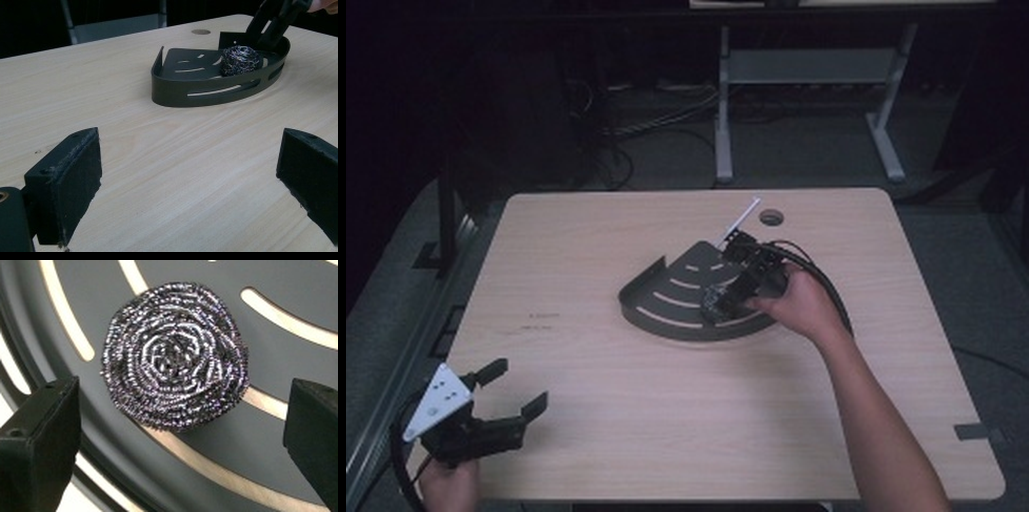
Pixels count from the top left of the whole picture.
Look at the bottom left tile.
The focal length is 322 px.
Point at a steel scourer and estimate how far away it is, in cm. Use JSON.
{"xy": [175, 365], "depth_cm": 11.9}
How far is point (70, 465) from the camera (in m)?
0.09
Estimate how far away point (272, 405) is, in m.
0.15
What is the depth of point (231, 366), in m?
0.12
